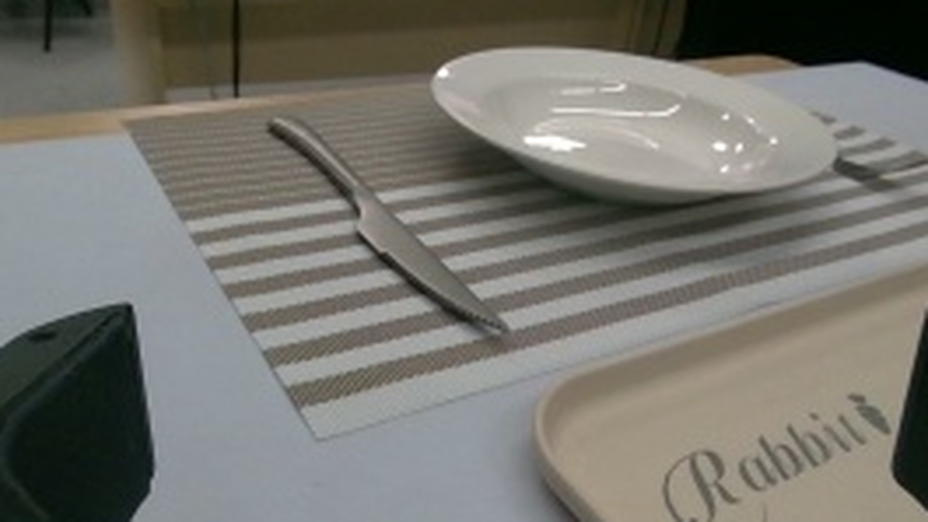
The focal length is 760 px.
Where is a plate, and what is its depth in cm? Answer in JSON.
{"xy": [635, 127], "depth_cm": 46.1}
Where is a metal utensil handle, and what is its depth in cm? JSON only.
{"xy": [288, 127], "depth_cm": 42.3}
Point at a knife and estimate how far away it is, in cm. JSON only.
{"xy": [386, 236], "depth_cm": 32.7}
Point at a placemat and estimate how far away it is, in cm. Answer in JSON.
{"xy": [607, 275], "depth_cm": 32.5}
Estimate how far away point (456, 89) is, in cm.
41.3
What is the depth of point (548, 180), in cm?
37.7
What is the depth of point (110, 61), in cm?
278.1
